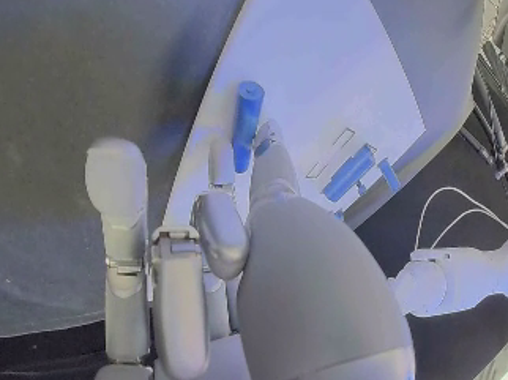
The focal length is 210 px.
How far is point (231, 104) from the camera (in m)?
0.112
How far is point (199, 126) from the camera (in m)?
0.113
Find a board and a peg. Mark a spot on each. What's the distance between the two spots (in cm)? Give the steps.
Board: at (321, 18), depth ≈ 9.3 cm
Peg: at (246, 126), depth ≈ 11.3 cm
Offset across the image ≈ 5.9 cm
Depth offset = 11.3 - 9.3 = 2.0 cm
Distance = √(offset across the image² + depth offset²) = √(5.9² + 2.0²) = 6.2 cm
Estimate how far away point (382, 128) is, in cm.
21.7
